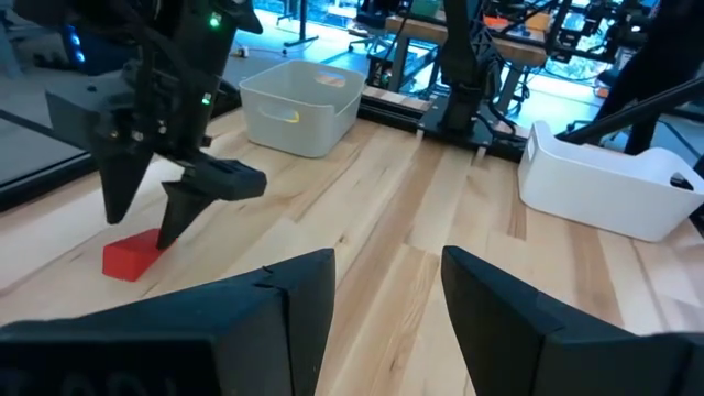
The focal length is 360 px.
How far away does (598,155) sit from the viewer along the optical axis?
0.53 meters

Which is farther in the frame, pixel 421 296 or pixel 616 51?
pixel 616 51

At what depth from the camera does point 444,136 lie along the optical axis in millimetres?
597

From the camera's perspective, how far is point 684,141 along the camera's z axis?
10.849 ft

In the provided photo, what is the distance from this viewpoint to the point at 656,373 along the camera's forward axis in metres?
0.04

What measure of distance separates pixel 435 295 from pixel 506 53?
1714mm

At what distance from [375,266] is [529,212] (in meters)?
0.25

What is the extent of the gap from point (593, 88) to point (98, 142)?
4.39 metres

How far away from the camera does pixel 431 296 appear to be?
0.33 meters

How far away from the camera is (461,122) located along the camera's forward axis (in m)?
0.60

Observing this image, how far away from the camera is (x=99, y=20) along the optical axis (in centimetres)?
22.3

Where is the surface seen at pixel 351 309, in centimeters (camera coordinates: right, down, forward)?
(-0.4, 9.3, 30.5)

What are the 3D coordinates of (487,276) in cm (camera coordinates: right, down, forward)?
(3.1, 1.8, 8.3)

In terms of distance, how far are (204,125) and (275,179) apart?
16.5 cm

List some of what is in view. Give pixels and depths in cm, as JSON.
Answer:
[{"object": "red block", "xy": [131, 256], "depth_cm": 29.9}]

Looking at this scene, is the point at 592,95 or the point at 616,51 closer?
the point at 616,51

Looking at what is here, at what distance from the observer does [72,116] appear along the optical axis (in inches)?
8.95

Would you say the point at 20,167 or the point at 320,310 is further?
the point at 20,167
